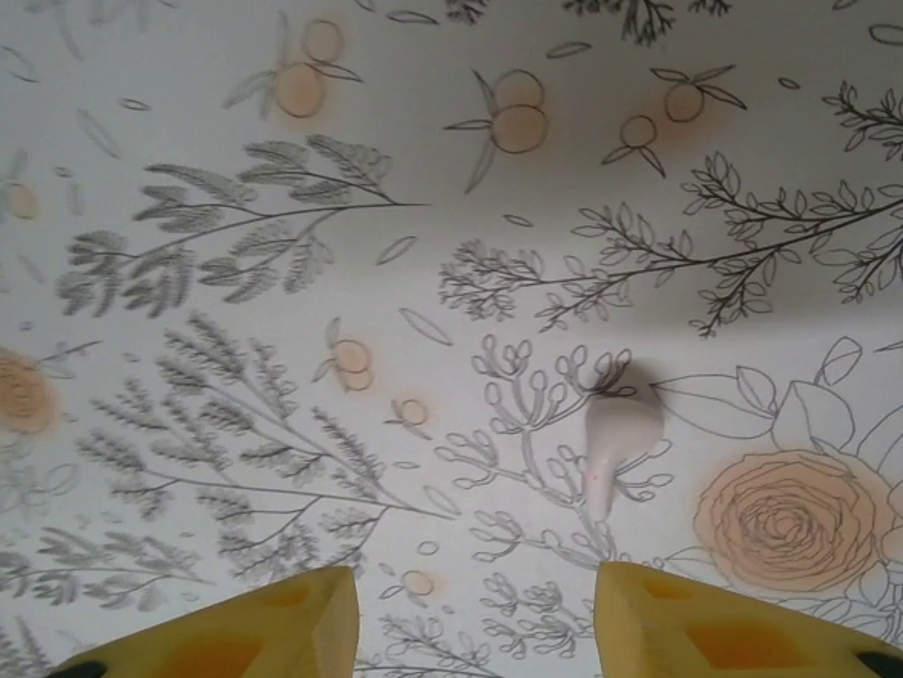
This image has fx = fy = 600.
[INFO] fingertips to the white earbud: 5.8 cm
